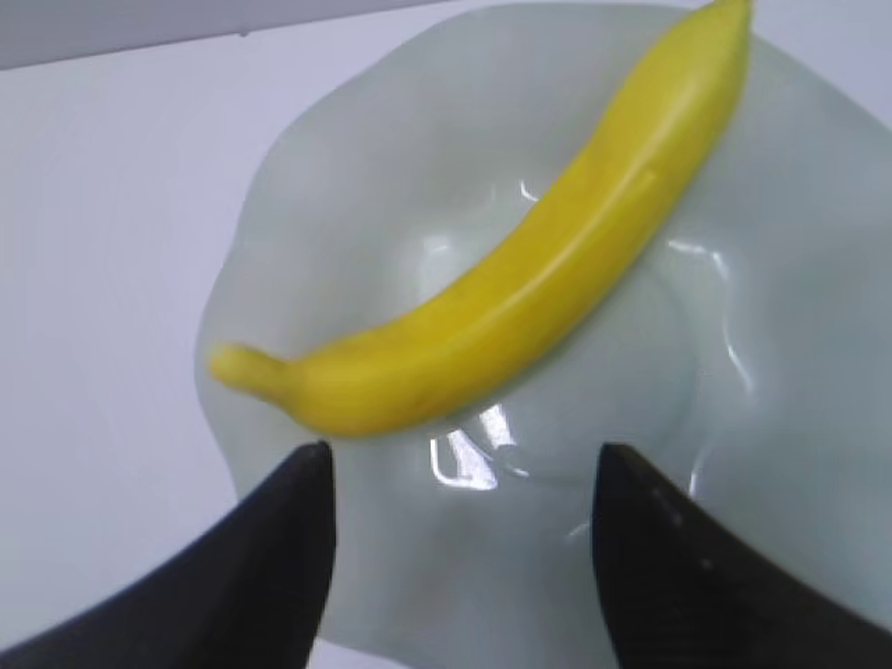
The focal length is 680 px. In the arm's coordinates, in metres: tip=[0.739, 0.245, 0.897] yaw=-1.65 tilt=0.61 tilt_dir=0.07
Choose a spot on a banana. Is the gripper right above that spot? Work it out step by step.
Banana: at (397, 375)
Where the gripper would land: (490, 491)
Gap right in the picture ≈ -0.027 m
Gap up in the picture ≈ 0.036 m
Picture right, in the arm's axes = (cos(yaw), sin(yaw)) = (cos(-1.65), sin(-1.65)) = (-0.079, -0.997)
Picture up, in the arm's axes = (-sin(yaw), cos(yaw)) = (0.997, -0.079)
Move = gap right · picture right + gap up · picture up = -0.027 · (-0.079, -0.997) + 0.036 · (0.997, -0.079) = (0.038, 0.024) m
Target = tip + move = (0.739, 0.245) + (0.038, 0.024) = (0.777, 0.269) m
Distance to move = √(0.038² + 0.024²) = 0.045 m
Lined up (within 0.02 m)? 0.045 ≥ 0.02, so no
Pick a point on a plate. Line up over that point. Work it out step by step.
Plate: at (735, 358)
Where the gripper would land: (490, 491)
Gap right in the picture ≈ 0.084 m
Gap up in the picture ≈ 0.046 m
Picture right, in the arm's axes = (cos(yaw), sin(yaw)) = (cos(-1.65), sin(-1.65)) = (-0.079, -0.997)
Picture up, in the arm's axes = (-sin(yaw), cos(yaw)) = (0.997, -0.079)
Move = gap right · picture right + gap up · picture up = 0.084 · (-0.079, -0.997) + 0.046 · (0.997, -0.079) = (0.039, -0.087) m
Target = tip + move = (0.739, 0.245) + (0.039, -0.087) = (0.778, 0.158) m
Distance to move = √(0.039² + (-0.087)²) = 0.095 m
Already lined up (within 0.02 m)? 0.095 ≥ 0.02, so no
